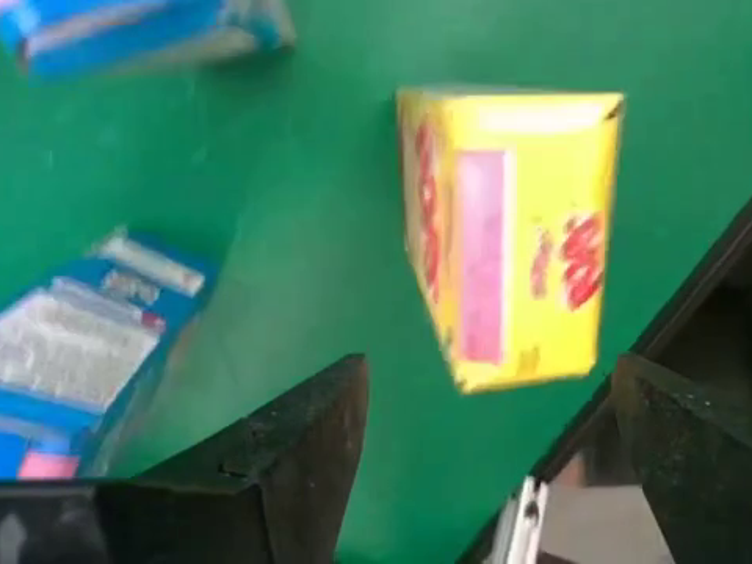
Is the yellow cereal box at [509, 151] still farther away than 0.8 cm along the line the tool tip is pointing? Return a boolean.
true
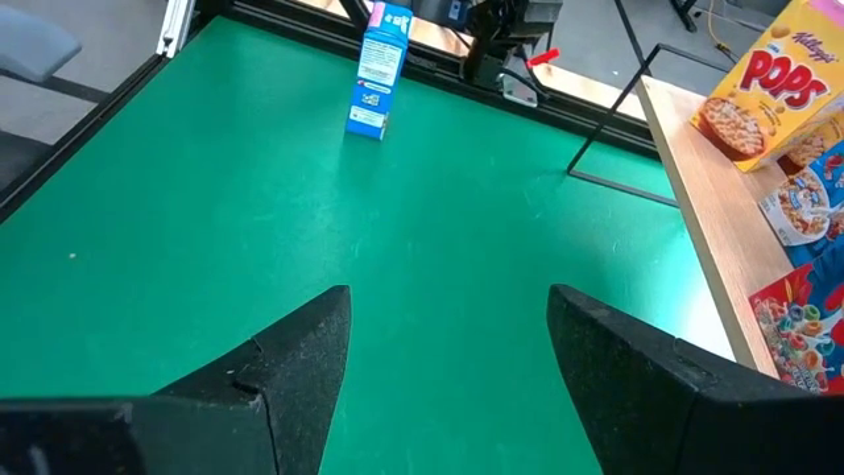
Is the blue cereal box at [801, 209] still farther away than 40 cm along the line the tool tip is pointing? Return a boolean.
false
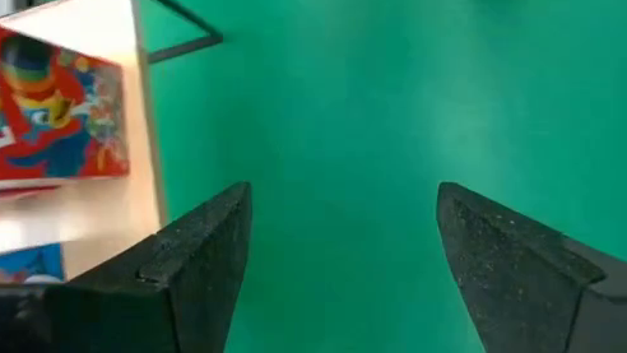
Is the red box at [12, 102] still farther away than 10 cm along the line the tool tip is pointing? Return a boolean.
false
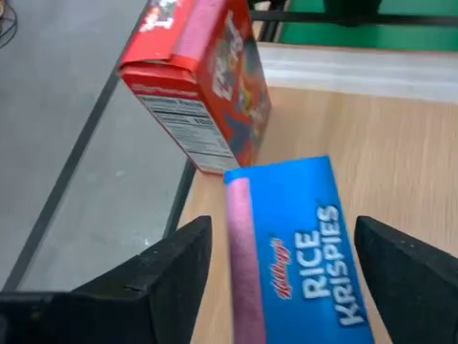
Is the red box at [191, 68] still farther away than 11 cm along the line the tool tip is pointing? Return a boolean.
false
